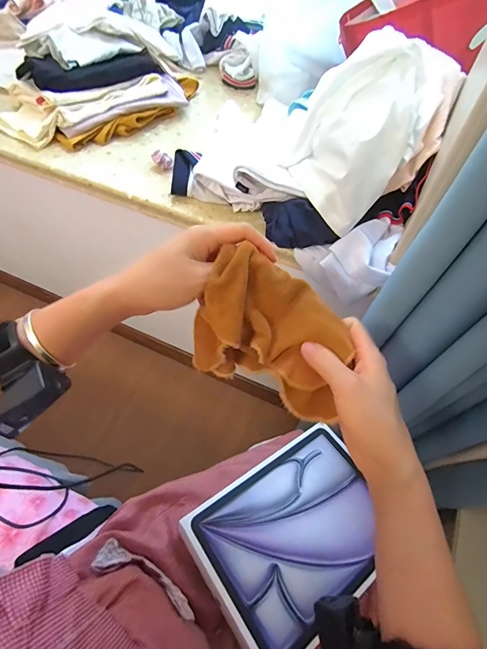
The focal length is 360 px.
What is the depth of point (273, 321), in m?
0.30
